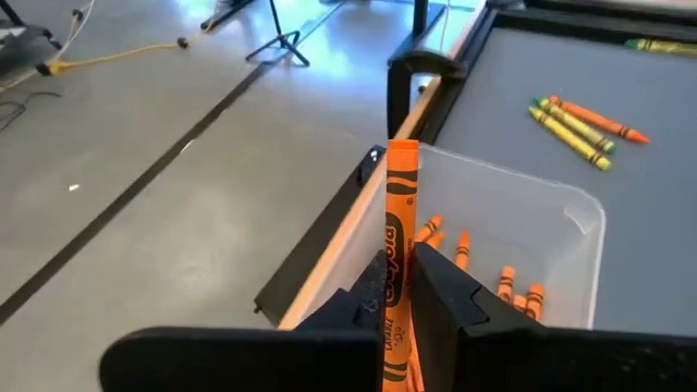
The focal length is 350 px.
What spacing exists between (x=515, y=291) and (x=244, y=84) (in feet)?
6.18

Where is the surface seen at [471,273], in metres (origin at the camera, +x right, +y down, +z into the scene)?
(0.083, 0.052, 0.245)

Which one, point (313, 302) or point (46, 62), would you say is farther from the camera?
point (46, 62)

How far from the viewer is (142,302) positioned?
114.4 cm

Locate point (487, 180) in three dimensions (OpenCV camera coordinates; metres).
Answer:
(0.088, -0.013, 0.229)

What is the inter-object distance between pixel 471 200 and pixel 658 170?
179 millimetres

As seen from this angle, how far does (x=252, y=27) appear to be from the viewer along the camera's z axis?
2.24 metres

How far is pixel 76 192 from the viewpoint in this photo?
4.796 feet

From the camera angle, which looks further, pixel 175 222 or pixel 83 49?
pixel 83 49

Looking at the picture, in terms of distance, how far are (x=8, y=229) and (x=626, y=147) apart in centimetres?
191.9

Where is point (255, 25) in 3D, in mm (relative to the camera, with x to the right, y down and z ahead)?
(-621, -1121, 2256)

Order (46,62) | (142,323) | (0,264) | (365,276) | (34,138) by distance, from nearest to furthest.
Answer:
(365,276)
(142,323)
(0,264)
(34,138)
(46,62)

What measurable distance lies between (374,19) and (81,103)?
174.0cm

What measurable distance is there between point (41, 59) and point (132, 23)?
1.924 feet

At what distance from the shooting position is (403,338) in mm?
99

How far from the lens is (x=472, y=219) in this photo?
0.26 m

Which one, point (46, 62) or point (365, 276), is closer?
point (365, 276)

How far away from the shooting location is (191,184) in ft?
4.73

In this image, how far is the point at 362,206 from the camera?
0.21 meters

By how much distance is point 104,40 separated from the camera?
7.484 ft

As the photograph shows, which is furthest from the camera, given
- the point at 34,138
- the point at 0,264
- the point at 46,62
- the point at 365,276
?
the point at 46,62

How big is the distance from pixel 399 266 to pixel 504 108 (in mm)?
314

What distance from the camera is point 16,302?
1177 mm
